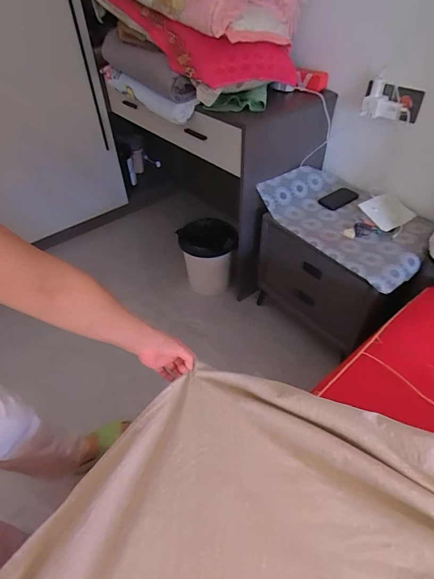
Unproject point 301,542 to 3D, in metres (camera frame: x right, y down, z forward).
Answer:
(0.129, 0.388, 0.524)

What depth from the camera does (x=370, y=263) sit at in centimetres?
103.1

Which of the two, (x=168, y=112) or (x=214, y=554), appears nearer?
(x=214, y=554)

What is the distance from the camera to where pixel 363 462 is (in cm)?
57.7

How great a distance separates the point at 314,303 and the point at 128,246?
1.125 meters

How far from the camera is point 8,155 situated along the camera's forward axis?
6.621 ft

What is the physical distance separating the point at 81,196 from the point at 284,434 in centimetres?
193.5

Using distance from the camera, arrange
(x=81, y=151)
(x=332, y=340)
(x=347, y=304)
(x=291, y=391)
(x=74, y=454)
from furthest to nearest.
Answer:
(x=81, y=151)
(x=332, y=340)
(x=347, y=304)
(x=74, y=454)
(x=291, y=391)

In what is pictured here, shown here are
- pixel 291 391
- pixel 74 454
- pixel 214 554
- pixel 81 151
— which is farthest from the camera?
pixel 81 151

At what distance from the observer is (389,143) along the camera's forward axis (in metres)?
1.172

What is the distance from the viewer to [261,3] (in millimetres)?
1139

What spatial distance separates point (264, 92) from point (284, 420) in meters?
1.059

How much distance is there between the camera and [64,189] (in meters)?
2.074

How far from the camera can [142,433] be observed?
63.3 cm

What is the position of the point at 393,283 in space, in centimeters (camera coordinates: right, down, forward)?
(50.7, -1.8, 98.0)

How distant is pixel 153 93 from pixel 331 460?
125.8 centimetres

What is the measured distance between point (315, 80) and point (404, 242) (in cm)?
67.8

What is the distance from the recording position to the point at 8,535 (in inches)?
28.89

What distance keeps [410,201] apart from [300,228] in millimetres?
444

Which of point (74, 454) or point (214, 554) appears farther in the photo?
point (74, 454)

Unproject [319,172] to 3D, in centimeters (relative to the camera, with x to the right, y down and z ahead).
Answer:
(40.6, -46.2, 135.4)

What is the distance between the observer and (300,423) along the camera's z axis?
2.049 feet
